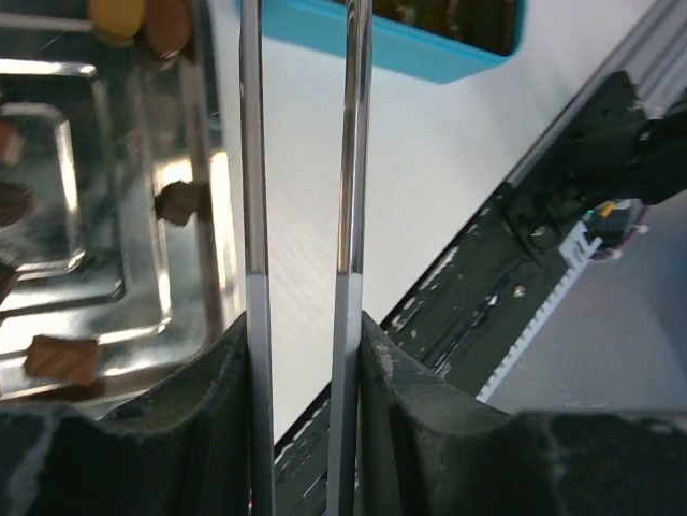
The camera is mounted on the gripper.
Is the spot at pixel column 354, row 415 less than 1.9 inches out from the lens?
no

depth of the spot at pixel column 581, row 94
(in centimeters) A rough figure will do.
44 centimeters

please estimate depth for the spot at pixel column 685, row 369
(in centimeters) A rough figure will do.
57 centimeters

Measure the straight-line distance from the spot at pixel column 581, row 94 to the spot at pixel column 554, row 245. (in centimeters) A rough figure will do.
14 centimeters

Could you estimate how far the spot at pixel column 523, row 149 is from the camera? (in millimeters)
411 millimeters

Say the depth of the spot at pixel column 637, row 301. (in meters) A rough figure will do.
0.51 meters

